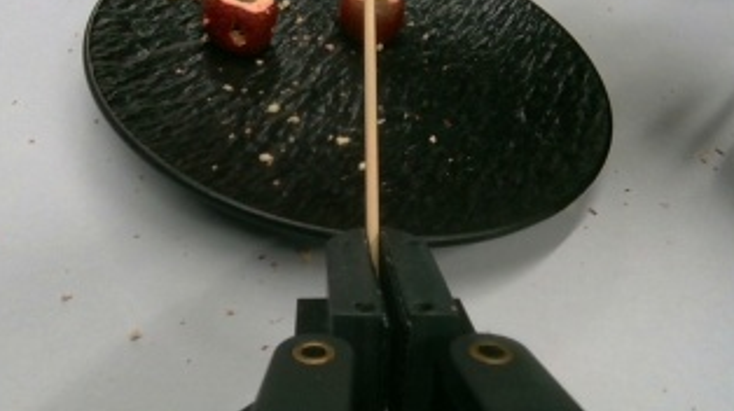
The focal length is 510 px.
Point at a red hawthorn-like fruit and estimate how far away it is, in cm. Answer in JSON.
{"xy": [239, 3], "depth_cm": 19.8}
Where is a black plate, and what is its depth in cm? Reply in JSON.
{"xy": [494, 103], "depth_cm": 21.2}
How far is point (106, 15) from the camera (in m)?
0.194
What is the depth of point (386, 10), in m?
0.221
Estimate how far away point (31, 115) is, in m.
0.188
